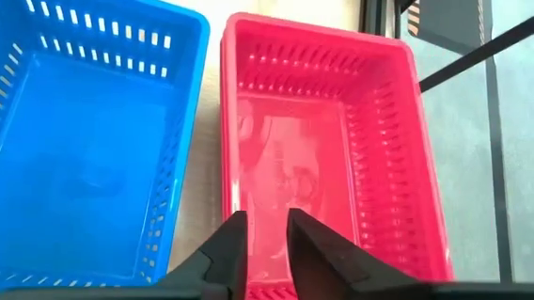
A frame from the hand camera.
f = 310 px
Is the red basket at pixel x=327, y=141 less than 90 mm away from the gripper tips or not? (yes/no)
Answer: No.
